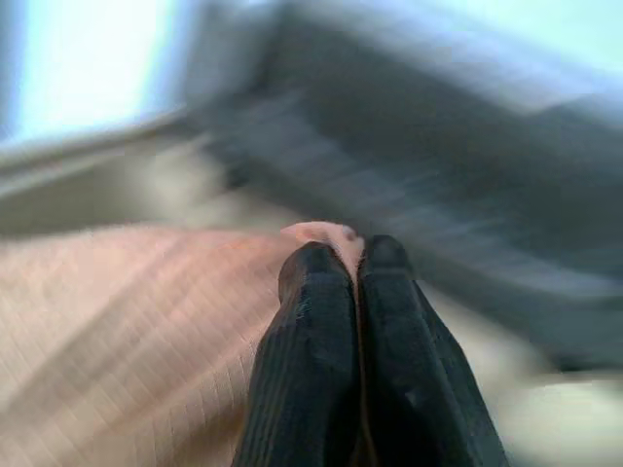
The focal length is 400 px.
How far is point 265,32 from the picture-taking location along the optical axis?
0.264 metres

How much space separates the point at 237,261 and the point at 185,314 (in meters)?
0.017

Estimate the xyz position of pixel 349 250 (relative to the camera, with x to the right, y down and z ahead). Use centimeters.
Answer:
(0.8, 0.5, 8.7)

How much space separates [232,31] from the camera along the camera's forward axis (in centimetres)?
26.8

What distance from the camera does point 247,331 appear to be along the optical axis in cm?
8.4

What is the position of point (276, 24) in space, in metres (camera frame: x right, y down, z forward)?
(-0.025, -0.134, 0.261)

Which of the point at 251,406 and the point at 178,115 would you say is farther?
the point at 178,115

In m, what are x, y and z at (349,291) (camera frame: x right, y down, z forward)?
(0.007, 0.012, 0.072)

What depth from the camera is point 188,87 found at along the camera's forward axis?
289mm

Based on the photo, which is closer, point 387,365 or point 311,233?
point 387,365

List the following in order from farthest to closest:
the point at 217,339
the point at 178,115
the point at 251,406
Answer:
the point at 178,115
the point at 217,339
the point at 251,406

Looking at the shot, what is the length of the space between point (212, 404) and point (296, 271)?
1.16 inches

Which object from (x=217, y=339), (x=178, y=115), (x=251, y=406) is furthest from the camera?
(x=178, y=115)

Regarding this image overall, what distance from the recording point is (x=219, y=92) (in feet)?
0.929

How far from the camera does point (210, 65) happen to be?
0.279 metres

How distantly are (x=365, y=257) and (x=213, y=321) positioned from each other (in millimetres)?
37

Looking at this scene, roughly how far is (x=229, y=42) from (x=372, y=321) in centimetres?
26.0

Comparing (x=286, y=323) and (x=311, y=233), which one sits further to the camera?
(x=311, y=233)

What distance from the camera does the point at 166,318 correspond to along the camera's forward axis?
9.1cm

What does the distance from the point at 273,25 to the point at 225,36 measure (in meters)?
0.035

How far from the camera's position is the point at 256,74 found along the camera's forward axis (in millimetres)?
274

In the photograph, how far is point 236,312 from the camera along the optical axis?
88 millimetres
